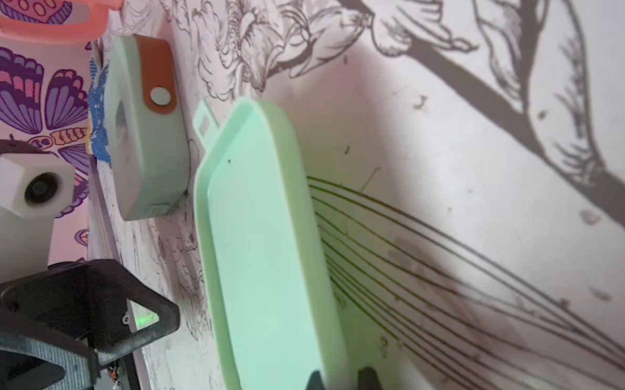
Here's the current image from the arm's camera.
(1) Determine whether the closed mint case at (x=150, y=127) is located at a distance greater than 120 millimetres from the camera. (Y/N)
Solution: Y
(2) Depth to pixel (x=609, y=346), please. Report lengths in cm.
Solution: about 6.1 centimetres
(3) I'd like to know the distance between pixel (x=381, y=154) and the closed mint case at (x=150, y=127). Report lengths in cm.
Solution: about 17.8 centimetres
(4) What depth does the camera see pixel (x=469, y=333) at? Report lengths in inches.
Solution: about 3.3 inches
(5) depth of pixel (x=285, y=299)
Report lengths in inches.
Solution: about 5.0 inches
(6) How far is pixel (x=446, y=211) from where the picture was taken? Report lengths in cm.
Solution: about 8.6 centimetres
